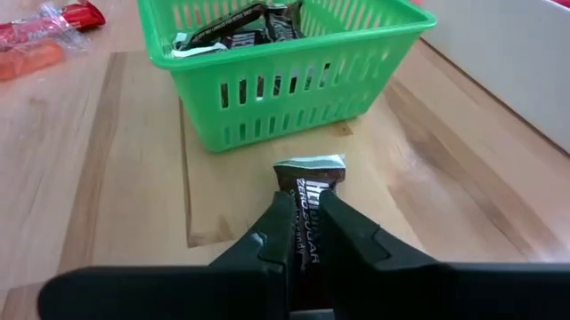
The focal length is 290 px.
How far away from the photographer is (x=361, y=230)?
7.4cm

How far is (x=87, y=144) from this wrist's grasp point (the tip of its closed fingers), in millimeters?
176

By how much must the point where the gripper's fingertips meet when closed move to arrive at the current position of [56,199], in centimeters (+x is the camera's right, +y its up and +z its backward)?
(-14.7, -0.6, -6.4)

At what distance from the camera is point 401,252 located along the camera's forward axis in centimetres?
6.3

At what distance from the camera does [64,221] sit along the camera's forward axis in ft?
0.540

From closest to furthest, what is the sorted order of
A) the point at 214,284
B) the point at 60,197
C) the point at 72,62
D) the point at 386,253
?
the point at 214,284 → the point at 386,253 → the point at 60,197 → the point at 72,62

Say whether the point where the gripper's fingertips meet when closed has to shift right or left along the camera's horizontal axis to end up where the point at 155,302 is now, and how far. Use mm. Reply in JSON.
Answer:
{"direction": "left", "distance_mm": 27}

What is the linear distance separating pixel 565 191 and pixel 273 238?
234mm

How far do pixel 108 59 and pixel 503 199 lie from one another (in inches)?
13.41

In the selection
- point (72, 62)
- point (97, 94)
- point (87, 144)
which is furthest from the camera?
point (72, 62)

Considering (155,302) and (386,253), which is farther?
(386,253)

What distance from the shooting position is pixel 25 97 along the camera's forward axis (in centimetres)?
22.6

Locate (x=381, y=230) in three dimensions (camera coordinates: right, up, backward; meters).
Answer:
(0.025, -0.018, -0.074)

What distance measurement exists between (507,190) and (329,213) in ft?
0.581

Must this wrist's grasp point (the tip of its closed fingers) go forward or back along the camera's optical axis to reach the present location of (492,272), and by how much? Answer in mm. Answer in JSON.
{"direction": "back", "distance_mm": 74}

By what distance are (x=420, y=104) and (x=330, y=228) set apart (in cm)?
20.6

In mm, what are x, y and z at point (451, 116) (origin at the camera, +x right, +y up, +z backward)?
(140, 36, -241)

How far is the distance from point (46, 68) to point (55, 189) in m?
0.138

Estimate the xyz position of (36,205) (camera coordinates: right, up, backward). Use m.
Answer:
(-0.145, -0.028, -0.169)

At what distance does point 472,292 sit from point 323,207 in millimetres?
56

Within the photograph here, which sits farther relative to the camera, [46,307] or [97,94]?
[97,94]

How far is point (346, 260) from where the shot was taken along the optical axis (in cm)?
7.2

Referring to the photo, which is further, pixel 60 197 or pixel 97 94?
pixel 97 94

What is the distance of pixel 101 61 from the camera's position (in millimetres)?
263

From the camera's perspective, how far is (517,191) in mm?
195

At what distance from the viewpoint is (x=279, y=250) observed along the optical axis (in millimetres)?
64

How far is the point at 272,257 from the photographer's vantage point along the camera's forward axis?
2.40 inches
